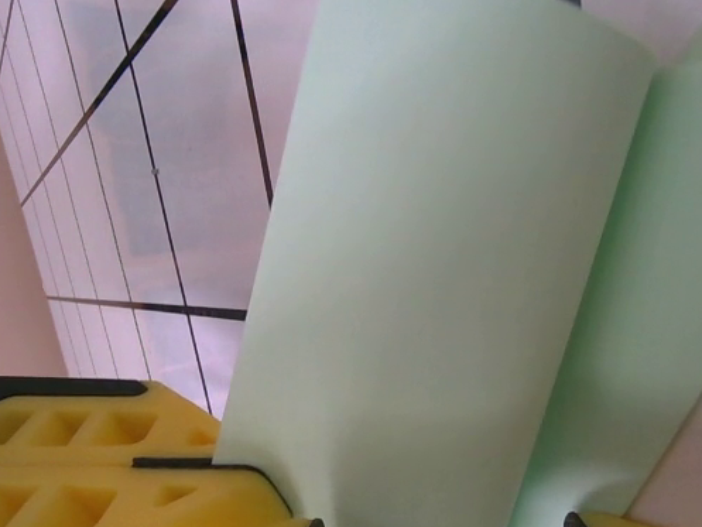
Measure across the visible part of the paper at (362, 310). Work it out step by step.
Actual span ≈ 4.8 cm
Edges: (257, 277), (556, 372)
Apparent span = sqrt((556 - 257)^2 + (372 - 277)^2) = 314 px
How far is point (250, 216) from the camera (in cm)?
16.6
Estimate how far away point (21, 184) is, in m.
0.549
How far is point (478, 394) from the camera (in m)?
0.083
